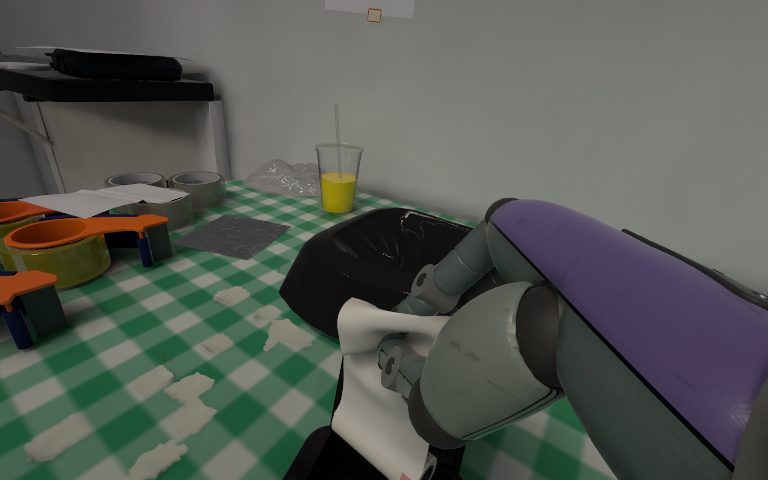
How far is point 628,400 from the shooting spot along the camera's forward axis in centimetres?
5.4

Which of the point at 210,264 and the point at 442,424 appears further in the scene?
the point at 210,264

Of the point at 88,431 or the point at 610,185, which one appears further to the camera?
the point at 610,185

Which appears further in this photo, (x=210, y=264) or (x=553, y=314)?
(x=210, y=264)

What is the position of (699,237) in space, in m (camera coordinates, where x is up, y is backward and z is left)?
(0.004, -0.567, -0.499)

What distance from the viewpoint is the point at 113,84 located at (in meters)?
0.79

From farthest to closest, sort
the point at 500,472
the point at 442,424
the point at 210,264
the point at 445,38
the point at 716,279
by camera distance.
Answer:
the point at 445,38, the point at 210,264, the point at 500,472, the point at 442,424, the point at 716,279

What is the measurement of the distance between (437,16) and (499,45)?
129 millimetres

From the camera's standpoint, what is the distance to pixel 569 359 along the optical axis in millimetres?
66

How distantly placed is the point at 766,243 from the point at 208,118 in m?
1.20

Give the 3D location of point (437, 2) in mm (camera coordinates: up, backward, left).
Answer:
(427, -644, -96)

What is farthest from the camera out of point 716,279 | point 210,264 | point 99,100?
point 99,100

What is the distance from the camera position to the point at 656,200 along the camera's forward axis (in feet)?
1.90

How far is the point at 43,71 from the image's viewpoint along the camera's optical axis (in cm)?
84.5

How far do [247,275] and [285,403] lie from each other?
0.22m

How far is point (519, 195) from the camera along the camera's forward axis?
68.4cm

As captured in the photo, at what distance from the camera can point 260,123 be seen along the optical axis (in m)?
0.96

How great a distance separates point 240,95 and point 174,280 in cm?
67.7

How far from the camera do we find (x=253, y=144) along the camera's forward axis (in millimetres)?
1001

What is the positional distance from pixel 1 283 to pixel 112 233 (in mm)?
174

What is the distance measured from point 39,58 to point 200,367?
172.1 cm

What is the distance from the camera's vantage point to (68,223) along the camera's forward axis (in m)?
0.47

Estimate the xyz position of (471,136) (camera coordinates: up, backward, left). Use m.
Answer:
(0.200, -0.693, -0.169)
